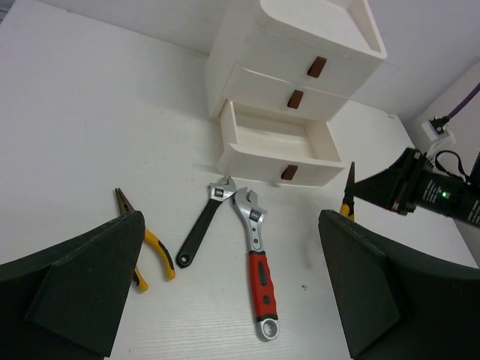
**To find the brown handle seen at (316, 69) in a copy of this photo flipped top-to-bottom, should you look on the right or left?**
right

**Which way should the gripper drift, left or right, to bump into the brown handle seen at (316, 69)?**
right

**If the aim is to nudge the yellow pliers seen at (125, 205) so it ends up further from the red-handled wrench seen at (245, 200), should the gripper contact the yellow pliers seen at (125, 205) on its left or right side from the camera's perspective?**
right

**In the camera image, the red-handled wrench seen at (245, 200) is absent from which side of the yellow pliers seen at (125, 205): left or right?**
left

**If you spun the picture half a turn, which of the brown handle seen at (316, 69) or the yellow pliers seen at (125, 205) would sit lower in the frame?**
the brown handle

**In a Cartesian frame with y pointing up over the image, would subtracting the y of the red-handled wrench seen at (245, 200) from the y of the brown handle seen at (316, 69) give a positive or negative number?**
positive

